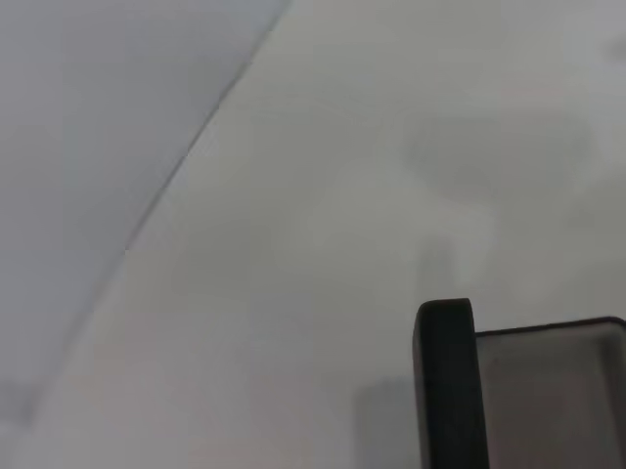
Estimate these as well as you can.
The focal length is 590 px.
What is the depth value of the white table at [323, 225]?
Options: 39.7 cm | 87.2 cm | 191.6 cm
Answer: 39.7 cm
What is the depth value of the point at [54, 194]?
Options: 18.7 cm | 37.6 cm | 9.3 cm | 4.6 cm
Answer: 37.6 cm
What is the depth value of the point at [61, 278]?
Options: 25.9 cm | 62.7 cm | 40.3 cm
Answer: 40.3 cm
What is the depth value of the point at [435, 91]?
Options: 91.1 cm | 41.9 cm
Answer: 41.9 cm
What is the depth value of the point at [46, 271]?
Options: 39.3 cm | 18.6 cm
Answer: 39.3 cm
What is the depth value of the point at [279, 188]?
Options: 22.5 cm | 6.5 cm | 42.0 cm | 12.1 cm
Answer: 42.0 cm
